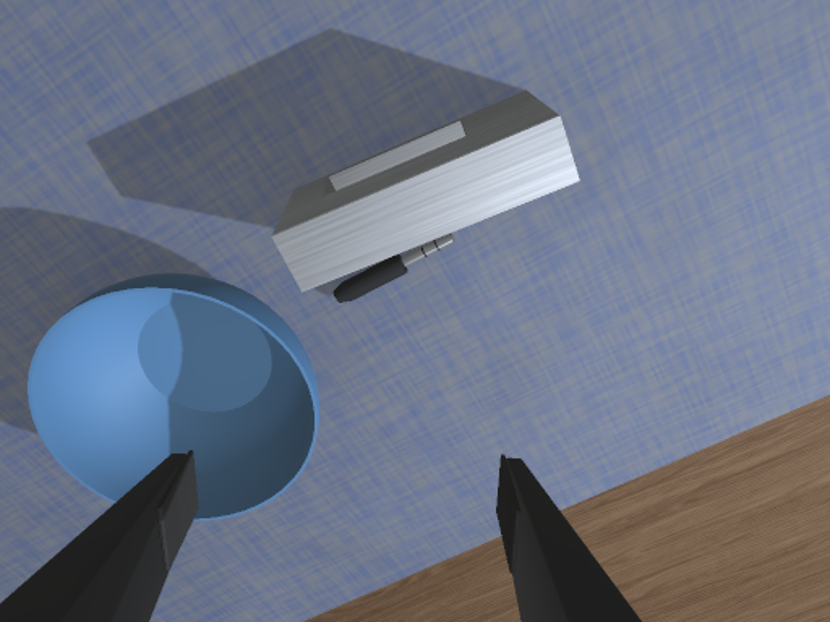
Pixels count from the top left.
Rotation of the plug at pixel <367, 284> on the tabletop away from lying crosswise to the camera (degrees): 28
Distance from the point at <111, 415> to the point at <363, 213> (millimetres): 205
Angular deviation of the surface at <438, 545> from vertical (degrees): 90
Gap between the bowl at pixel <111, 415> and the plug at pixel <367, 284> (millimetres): 29
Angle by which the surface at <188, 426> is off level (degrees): 40
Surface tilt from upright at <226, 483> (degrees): 19
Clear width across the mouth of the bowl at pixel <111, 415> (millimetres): 137
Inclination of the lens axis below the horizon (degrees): 63
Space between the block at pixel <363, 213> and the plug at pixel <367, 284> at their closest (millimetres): 23
